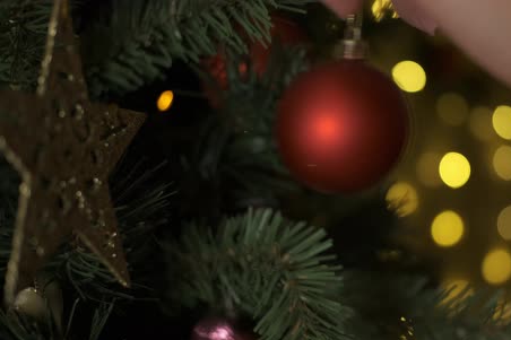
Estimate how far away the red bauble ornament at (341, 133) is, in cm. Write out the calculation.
Edges: (275, 123), (408, 123)
True size ≈ 5.9 cm
Size in pixels = 408 - 275 = 133 px
Focal length ≈ 1580 px
Depth = focal length * true size / size in pixels = 1580 * 5.9 / 133 = 70.1 cm
